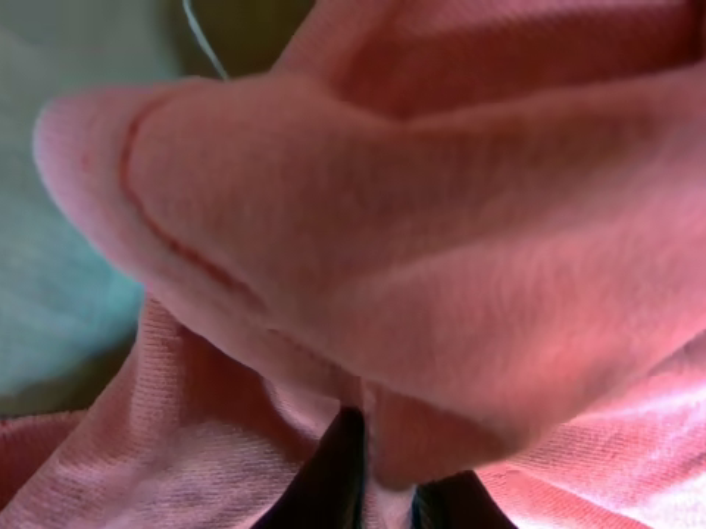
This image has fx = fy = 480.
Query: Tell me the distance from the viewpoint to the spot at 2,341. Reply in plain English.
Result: It's 9.1 centimeters away.
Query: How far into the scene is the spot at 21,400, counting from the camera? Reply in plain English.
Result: I'd estimate 9.9 centimeters.
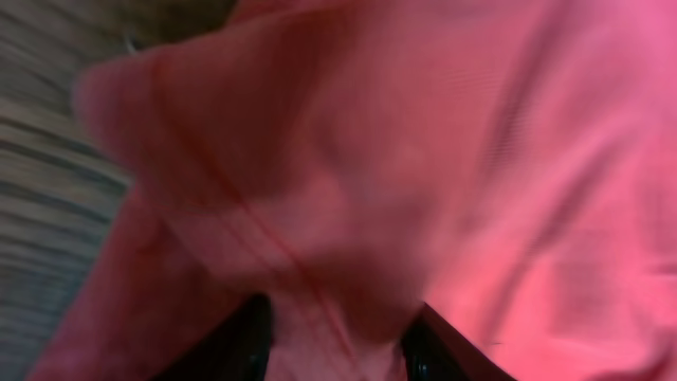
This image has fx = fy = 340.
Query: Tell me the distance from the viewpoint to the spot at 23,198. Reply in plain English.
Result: It's 7.9 centimeters away.
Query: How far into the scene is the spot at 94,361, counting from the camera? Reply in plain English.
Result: I'd estimate 9.3 centimeters.
